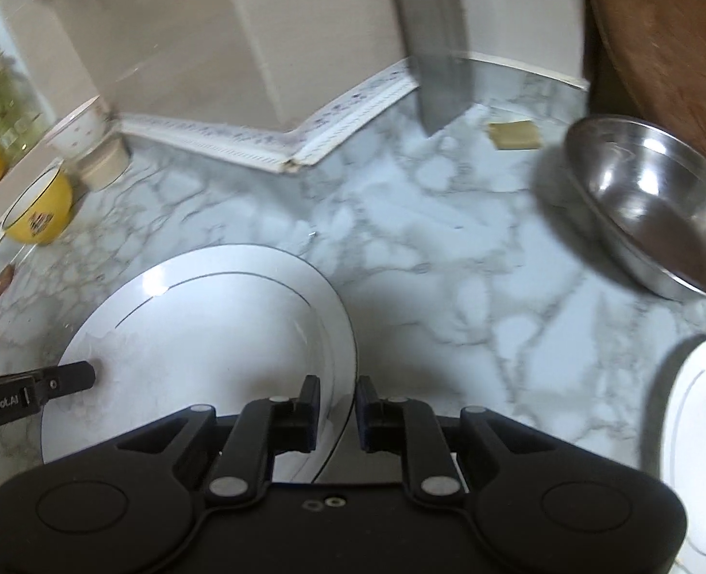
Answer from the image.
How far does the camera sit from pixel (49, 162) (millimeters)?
about 428 mm
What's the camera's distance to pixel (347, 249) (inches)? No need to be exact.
about 10 in
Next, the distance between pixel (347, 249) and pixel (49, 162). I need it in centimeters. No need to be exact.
about 58 cm
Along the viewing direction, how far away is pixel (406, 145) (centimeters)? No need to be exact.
about 33 cm
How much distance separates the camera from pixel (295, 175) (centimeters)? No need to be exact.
about 24 cm
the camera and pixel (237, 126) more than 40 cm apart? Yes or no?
no
